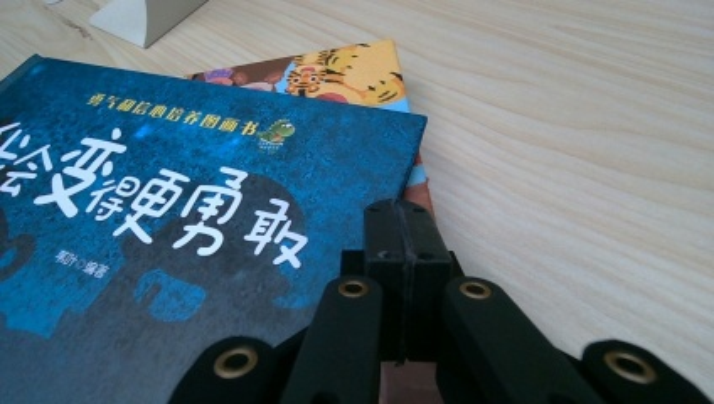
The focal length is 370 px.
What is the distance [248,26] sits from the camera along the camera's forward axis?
0.250 m

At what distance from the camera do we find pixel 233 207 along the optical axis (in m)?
0.114

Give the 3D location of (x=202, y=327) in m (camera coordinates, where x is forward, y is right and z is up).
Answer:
(0.088, -0.037, -0.031)

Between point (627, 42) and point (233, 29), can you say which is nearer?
point (627, 42)

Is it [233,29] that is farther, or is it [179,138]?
[233,29]

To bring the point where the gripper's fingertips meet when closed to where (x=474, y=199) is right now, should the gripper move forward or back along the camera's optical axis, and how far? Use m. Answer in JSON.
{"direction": "forward", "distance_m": 0.044}

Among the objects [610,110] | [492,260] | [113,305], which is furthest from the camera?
[610,110]

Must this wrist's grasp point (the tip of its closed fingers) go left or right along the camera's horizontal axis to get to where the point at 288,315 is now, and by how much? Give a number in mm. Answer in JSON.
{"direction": "left", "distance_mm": 25}

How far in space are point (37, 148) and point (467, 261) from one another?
0.634ft

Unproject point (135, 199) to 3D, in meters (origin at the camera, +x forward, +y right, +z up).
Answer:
(0.126, -0.077, 0.001)

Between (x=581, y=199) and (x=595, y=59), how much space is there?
85mm

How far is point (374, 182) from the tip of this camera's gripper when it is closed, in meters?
0.013

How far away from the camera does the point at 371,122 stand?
0.133 m

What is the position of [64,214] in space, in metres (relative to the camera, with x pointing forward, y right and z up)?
(0.127, -0.102, -0.005)

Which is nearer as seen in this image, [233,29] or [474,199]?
[474,199]

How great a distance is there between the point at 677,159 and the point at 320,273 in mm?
158

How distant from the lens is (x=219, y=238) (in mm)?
105

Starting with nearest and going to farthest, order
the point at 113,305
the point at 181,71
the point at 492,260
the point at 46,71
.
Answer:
the point at 113,305
the point at 492,260
the point at 46,71
the point at 181,71

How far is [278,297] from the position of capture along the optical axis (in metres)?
0.090

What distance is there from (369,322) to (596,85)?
0.179 m

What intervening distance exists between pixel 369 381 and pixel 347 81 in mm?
139

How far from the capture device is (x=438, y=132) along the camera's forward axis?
178mm

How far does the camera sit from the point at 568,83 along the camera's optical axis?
180 mm

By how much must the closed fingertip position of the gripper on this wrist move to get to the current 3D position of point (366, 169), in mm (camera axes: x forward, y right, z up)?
(2, -6, 17)

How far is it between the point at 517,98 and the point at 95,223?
0.186m

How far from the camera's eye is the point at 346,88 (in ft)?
0.532

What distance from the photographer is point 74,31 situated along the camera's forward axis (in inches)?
11.27
